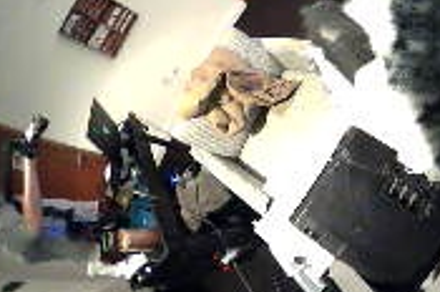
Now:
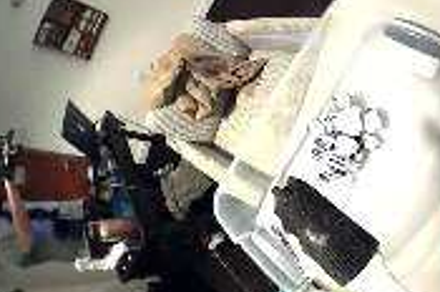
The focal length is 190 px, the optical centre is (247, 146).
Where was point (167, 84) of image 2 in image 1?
[202, 96]
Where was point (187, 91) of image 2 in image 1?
[220, 105]
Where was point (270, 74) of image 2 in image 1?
[303, 96]
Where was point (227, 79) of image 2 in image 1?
[261, 97]
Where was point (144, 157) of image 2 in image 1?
[160, 160]
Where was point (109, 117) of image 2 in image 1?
[132, 118]
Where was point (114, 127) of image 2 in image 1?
[137, 130]
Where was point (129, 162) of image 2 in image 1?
[151, 169]
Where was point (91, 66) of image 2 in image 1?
[117, 65]
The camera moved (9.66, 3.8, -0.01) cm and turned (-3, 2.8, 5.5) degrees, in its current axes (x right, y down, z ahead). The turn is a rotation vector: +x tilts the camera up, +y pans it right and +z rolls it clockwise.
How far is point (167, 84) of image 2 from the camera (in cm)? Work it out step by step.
In image 1: (202, 96)
Lens distortion: too large to triangulate
Depth ≈ 75.6 cm
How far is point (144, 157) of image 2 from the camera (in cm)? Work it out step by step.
In image 1: (160, 160)
Lens distortion: too large to triangulate
Depth ≈ 245.5 cm
